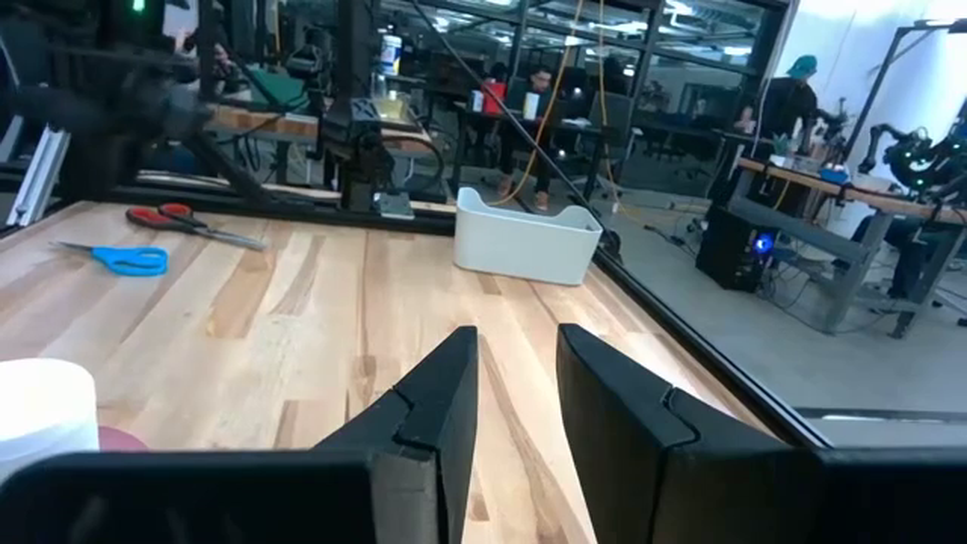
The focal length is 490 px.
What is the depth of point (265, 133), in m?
1.661
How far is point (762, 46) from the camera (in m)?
4.239
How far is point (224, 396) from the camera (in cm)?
34.9
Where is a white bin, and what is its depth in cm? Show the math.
Location: (526, 241)
Edge pixels: (455, 226), (595, 250)
Size in pixels = √((595 − 455)² + (250 − 226)²) = 142 px
True size ≈ 18.5 cm
Depth = focal length × true size ÷ size in pixels = 490 × 18.5 ÷ 142 = 63.8 cm
